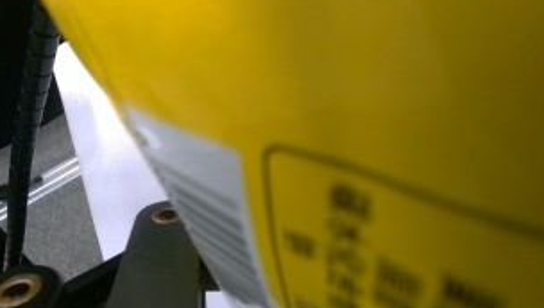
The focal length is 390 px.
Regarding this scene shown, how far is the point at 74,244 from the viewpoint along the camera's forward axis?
110.3cm

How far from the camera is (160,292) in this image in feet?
0.228

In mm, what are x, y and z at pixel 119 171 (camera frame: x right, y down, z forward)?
(-102, 11, 257)

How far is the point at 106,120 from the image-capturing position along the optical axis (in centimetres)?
29.0

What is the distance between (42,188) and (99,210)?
3.933 feet

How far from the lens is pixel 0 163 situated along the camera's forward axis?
1.327 m

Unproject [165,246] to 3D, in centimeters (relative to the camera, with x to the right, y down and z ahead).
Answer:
(-2.2, 1.9, 8.1)

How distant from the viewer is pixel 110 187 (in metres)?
0.251

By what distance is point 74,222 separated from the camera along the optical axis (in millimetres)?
1148

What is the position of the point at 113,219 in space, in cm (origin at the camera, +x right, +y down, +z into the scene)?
(-9.7, 4.0, 23.5)

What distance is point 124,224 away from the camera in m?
0.231

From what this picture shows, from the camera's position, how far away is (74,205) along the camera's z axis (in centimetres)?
118.7

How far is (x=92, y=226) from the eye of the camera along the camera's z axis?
1125mm

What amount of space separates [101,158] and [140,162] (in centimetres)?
3.4
